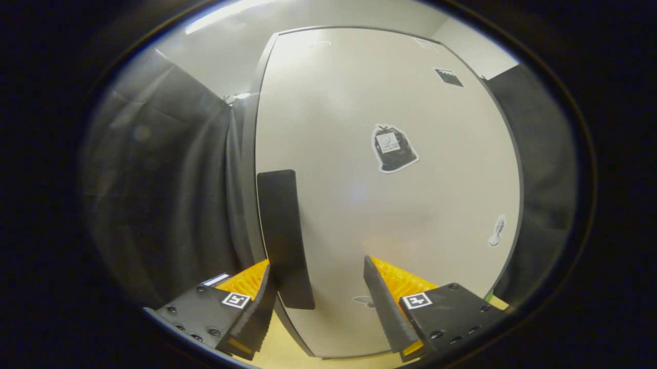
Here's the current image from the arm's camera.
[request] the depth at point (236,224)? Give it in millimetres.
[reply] 660 millimeters
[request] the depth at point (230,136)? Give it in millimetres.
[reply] 711 millimeters
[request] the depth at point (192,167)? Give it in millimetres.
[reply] 503 millimeters
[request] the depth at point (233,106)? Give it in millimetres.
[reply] 725 millimeters
